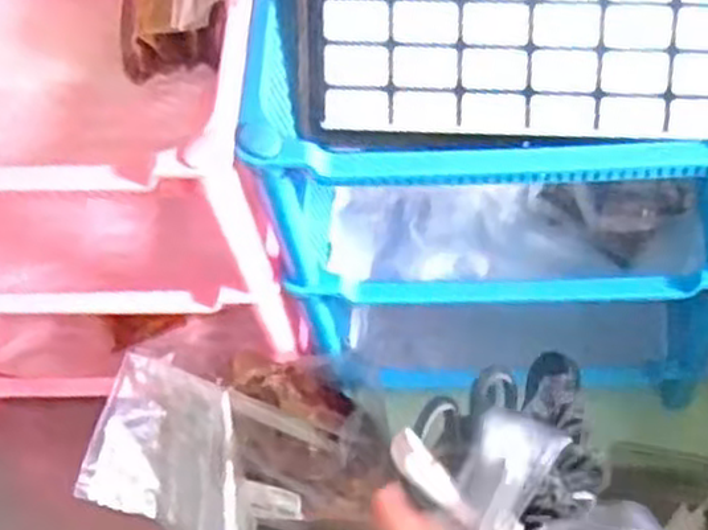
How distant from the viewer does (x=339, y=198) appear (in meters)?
0.698

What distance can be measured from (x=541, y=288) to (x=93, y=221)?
335mm

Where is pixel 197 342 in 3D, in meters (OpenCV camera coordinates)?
(-0.130, 0.067, 0.823)

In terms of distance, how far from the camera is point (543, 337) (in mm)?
769

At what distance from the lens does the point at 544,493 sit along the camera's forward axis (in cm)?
52.7

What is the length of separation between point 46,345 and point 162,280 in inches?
6.72

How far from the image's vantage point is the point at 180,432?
66.2 centimetres

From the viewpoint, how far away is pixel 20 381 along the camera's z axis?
0.782 metres

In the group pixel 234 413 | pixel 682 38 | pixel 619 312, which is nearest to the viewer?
pixel 682 38

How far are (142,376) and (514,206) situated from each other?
0.285 m

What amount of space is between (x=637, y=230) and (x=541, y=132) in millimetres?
142

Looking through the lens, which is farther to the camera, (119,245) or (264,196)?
(119,245)

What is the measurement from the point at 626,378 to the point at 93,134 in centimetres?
44.2

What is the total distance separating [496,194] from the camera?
68.8 centimetres

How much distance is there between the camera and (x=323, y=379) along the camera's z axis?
0.676m

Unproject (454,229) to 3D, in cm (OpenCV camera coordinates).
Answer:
(7.4, -2.6, 68.5)

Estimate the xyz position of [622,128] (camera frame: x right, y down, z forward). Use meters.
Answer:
(0.151, -0.077, 0.522)

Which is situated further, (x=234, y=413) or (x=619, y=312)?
(x=619, y=312)

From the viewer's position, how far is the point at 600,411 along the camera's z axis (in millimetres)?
763

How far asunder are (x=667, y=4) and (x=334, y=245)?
11.22 inches

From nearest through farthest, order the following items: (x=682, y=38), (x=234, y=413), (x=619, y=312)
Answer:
(x=682, y=38) → (x=234, y=413) → (x=619, y=312)

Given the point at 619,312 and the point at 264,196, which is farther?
the point at 619,312

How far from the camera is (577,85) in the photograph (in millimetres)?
522
